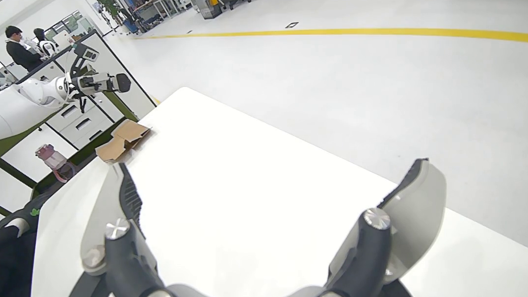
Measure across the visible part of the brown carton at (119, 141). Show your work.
Actual span ≈ 14.1 cm
Edge pixels: (102, 159), (138, 123)
Span in the image = sqrt((138 - 102)^2 + (159 - 123)^2) = 51 px
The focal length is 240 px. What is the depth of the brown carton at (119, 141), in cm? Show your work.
Distance = focal length * actual span / span in the image = 240 * 14.1 / 51 = 66.4 cm
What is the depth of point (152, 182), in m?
0.51
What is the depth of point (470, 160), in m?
0.85
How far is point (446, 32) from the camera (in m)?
1.44
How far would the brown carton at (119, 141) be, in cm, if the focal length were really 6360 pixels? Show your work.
Distance = focal length * actual span / span in the image = 6360 * 14.1 / 51 = 1758.4 cm
